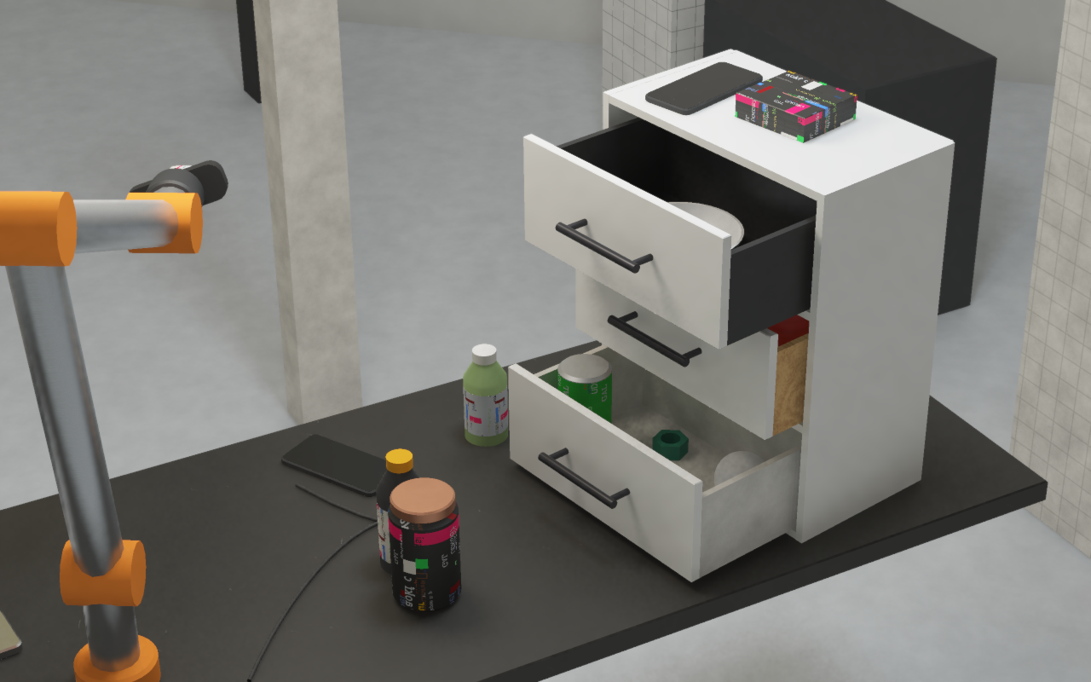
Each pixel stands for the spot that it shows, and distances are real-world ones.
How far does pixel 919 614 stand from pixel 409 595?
1.479 meters

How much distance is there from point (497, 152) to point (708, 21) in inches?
33.62

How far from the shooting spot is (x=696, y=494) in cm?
225.2

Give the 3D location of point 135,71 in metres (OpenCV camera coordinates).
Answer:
(-1.124, -0.739, 5.616)

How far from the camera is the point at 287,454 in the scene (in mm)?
2550

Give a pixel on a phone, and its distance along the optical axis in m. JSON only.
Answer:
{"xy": [703, 88], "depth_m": 2.397}

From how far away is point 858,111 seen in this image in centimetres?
235.6

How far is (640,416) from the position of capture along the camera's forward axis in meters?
2.611

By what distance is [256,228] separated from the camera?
4.791 metres

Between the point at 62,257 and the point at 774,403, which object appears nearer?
the point at 62,257

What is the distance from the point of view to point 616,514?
2.384m

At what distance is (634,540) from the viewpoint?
2.373 metres

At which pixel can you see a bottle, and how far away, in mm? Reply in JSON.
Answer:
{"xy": [485, 398], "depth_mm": 2541}

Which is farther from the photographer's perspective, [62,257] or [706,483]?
[706,483]

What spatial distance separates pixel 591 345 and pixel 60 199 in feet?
3.643

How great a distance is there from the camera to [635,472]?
7.630ft

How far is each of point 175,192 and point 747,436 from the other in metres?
0.743

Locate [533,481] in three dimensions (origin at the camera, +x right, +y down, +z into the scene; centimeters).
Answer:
(-1.5, 17.2, 250.9)

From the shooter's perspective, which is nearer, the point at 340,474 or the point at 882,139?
the point at 882,139
